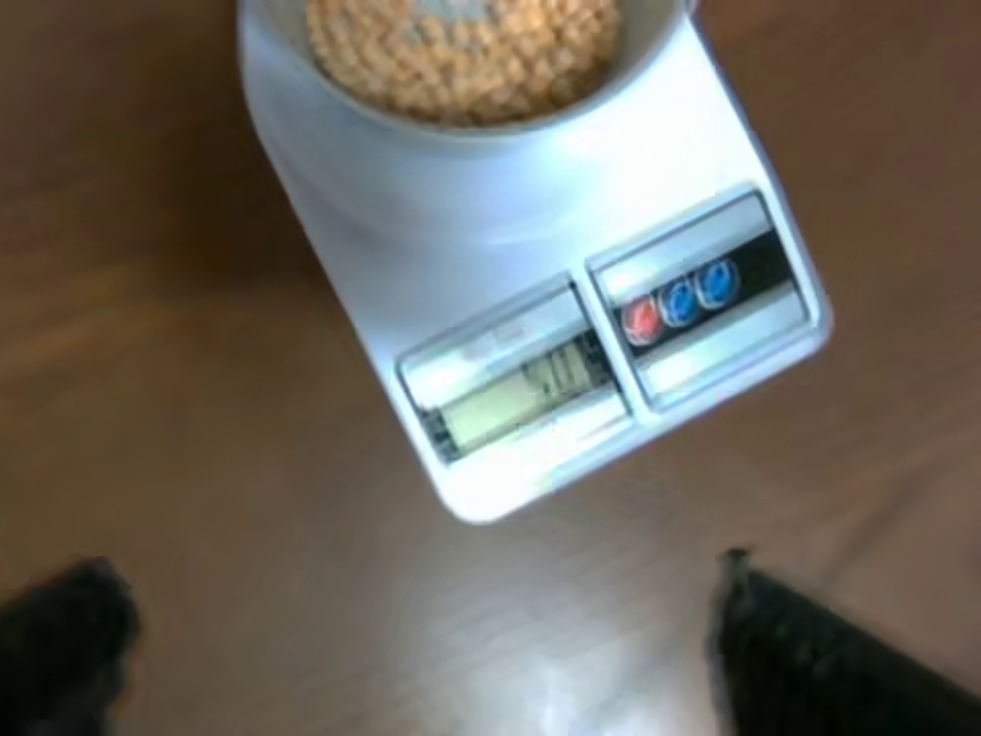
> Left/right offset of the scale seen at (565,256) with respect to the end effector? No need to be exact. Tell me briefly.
About 5 cm right, I think.
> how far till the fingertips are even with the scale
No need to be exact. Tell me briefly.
Looks like 15 cm.
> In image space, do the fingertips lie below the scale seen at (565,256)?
Yes.
